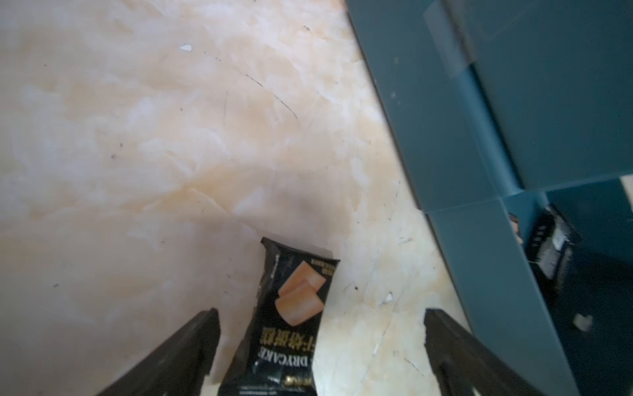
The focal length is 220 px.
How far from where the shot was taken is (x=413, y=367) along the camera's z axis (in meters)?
0.16

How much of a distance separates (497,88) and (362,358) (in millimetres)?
174

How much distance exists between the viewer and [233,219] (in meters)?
0.14

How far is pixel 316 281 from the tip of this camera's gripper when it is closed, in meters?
0.04

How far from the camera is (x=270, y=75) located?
6.78 inches

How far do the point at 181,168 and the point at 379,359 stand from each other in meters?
0.18

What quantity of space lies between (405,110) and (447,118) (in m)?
0.04

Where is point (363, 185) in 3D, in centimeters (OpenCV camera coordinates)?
(3.5, -0.8, 18.1)

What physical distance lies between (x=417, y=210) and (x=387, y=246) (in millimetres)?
45

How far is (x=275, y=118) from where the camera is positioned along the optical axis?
0.17m

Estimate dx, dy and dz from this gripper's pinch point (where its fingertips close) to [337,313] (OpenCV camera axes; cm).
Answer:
(1.2, 2.5, 5.7)

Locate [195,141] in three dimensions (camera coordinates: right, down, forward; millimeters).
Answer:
(-80, -33, 143)

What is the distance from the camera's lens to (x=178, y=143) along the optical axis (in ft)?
0.46

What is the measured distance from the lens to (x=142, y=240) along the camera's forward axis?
0.12 meters

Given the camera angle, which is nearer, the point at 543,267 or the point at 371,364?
the point at 371,364

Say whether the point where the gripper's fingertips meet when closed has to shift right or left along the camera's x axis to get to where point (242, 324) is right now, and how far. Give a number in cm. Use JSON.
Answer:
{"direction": "left", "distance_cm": 4.6}

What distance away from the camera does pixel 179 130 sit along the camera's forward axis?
0.14 meters

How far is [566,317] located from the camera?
206 mm

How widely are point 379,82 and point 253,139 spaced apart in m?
0.12

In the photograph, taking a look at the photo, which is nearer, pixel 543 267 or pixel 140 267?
pixel 140 267

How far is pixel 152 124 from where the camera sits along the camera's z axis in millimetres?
136

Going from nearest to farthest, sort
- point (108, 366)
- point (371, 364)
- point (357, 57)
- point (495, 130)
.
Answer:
point (108, 366) < point (495, 130) < point (371, 364) < point (357, 57)

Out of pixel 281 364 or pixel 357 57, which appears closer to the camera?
pixel 281 364

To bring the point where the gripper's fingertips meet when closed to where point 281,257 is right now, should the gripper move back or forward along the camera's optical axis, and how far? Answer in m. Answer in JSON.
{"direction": "forward", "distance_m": 0.029}

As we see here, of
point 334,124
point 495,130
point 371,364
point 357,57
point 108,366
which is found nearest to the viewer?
point 108,366

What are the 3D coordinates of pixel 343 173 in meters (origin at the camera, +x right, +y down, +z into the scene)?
(0.019, -0.016, 0.177)

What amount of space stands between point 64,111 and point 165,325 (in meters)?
0.12
